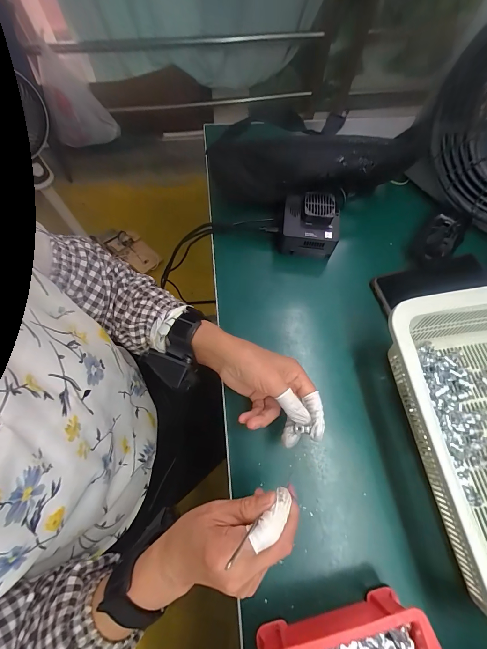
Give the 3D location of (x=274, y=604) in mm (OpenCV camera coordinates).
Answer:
(30, 273, 289)

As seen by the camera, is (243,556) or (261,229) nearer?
(243,556)

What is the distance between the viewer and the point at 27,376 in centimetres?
24.7

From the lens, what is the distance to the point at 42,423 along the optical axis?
0.249 metres

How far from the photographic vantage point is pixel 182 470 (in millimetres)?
452

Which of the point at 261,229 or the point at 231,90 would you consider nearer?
the point at 261,229

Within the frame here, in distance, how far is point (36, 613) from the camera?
27.6 centimetres

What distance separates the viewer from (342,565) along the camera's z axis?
0.994ft

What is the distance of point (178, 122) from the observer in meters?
1.419

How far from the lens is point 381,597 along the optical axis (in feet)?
0.947

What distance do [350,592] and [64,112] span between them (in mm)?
1641

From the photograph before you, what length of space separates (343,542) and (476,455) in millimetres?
178

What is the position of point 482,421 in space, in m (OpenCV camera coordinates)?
(0.278, 0.113, 0.345)

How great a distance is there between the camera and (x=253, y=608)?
0.288m

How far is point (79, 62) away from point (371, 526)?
5.440 ft

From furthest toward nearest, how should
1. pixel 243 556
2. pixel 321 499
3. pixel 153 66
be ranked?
pixel 153 66, pixel 321 499, pixel 243 556

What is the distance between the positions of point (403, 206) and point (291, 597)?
54.7cm

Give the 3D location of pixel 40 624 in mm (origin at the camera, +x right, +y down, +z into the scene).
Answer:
(-181, 269, 266)

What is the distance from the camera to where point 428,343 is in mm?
380

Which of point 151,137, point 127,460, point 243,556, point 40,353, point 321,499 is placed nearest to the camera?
point 243,556

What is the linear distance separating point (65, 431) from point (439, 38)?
64.2 cm

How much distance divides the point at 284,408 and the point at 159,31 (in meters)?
1.429

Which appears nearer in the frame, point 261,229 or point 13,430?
point 13,430
